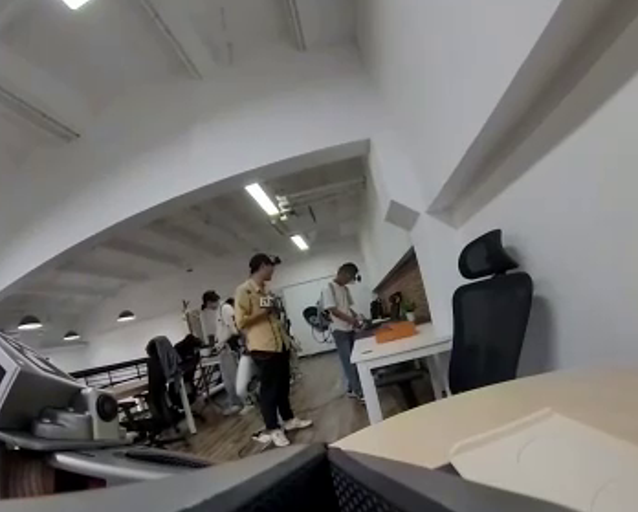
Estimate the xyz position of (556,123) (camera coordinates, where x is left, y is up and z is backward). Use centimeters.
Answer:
(-69.9, 42.5, -64.6)

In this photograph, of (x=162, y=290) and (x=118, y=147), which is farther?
(x=162, y=290)

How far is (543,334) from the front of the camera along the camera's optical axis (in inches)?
36.49

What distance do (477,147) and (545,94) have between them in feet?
1.105

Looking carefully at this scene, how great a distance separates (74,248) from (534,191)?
132.12 inches

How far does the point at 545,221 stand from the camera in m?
0.819

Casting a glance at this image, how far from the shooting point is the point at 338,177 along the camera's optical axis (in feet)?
13.355

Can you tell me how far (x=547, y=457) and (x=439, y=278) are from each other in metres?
1.627

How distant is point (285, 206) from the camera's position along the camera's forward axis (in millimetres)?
4335

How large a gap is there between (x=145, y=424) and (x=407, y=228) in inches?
107.83

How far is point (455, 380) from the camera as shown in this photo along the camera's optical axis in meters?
1.179

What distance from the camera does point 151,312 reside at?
501.3 cm

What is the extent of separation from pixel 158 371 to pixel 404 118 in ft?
9.126

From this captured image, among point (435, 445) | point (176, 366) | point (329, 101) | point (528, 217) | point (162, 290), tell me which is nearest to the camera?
point (435, 445)

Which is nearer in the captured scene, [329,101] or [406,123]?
[406,123]

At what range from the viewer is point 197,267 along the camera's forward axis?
202.27 inches

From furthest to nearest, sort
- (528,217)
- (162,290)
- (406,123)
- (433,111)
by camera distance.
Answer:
1. (162,290)
2. (406,123)
3. (433,111)
4. (528,217)

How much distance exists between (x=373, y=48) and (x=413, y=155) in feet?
2.818

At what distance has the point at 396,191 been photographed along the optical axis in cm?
176.4

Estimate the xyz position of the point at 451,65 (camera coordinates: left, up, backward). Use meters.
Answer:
(-0.482, 0.729, -0.888)

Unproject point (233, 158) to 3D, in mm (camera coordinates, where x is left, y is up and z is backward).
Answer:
(633, 737, -2005)

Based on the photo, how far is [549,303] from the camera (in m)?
0.872

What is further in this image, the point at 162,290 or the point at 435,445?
the point at 162,290
